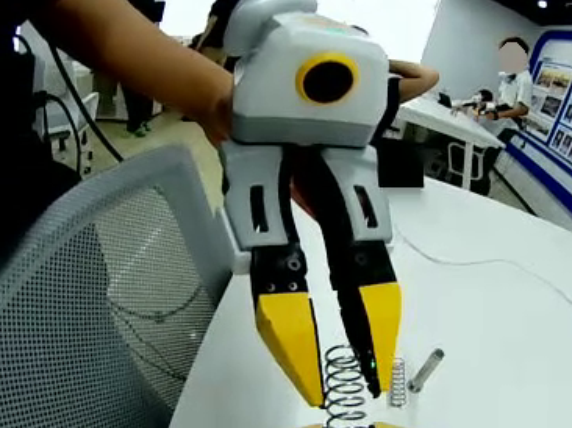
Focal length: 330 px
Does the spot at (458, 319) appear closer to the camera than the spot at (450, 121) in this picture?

Yes

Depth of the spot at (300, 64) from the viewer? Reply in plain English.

That's 131 mm.

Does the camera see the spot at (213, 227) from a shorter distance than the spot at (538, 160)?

Yes

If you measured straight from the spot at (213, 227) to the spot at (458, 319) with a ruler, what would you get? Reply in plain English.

The distance is about 330 mm.

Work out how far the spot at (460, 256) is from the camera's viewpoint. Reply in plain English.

Around 500 mm.

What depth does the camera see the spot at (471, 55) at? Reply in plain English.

I'd estimate 3680 mm.

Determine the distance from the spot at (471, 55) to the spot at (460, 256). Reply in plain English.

About 4499 mm, straight-line.

